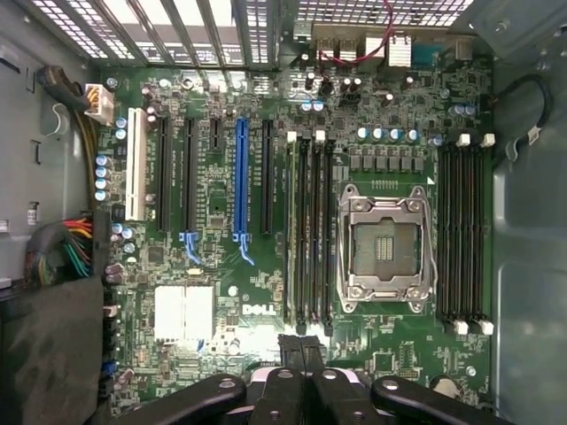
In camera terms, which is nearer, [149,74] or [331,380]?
[331,380]

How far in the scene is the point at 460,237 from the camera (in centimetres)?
28.5

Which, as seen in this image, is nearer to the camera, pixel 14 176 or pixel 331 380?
pixel 331 380

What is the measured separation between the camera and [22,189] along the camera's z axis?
0.684ft

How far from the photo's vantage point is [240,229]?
27.4 centimetres

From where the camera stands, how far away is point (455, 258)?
28.4 cm

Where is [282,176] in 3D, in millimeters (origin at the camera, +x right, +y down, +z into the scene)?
(0, -32, 284)

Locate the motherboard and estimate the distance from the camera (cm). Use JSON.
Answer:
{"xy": [399, 347], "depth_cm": 28.4}

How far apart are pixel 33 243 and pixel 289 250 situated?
0.172 meters

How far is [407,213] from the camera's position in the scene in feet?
0.916

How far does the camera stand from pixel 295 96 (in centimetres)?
28.5

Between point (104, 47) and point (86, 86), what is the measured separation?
0.103 feet

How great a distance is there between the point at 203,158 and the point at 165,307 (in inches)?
4.78

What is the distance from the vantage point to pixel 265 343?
28.0 cm

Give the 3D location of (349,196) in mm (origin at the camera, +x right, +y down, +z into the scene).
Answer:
(54, -17, 284)

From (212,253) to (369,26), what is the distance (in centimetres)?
20.8

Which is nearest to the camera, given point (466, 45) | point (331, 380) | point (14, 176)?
point (331, 380)

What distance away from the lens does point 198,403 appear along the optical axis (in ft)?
0.268
